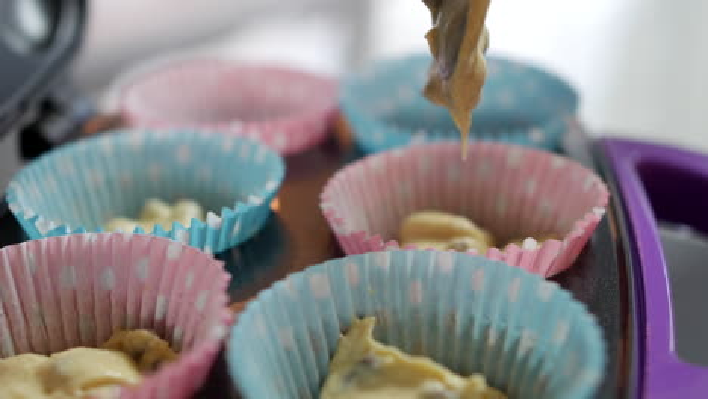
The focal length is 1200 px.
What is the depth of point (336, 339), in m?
0.251
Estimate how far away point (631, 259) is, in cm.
27.3
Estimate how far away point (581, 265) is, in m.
0.272
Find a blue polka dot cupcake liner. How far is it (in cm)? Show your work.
Pixel: (422, 121)
Endpoints: (341, 106), (577, 106)
Size in the image = 577 - 341 = 236 px
True size ~ 6.9 cm
Depth = focal length * true size / size in the image = 1200 * 6.9 / 236 = 35.1 cm
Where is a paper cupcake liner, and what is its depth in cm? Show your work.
Pixel: (469, 194)
Endpoints: (324, 191), (602, 206)
Size in the image = sqrt((602 - 324)**2 + (206 - 191)**2) = 278 px
True size ~ 6.9 cm
Depth = focal length * true size / size in the image = 1200 * 6.9 / 278 = 29.8 cm
